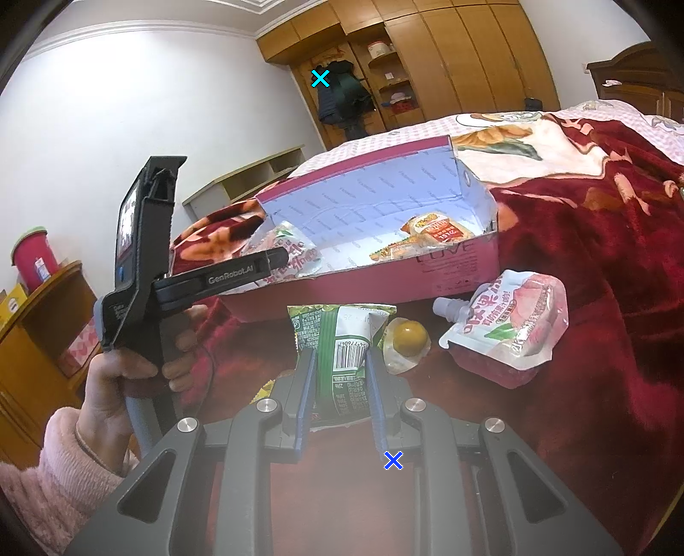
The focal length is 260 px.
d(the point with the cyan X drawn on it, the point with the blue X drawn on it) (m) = 3.630
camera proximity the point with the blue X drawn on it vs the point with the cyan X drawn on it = point with the blue X drawn on it
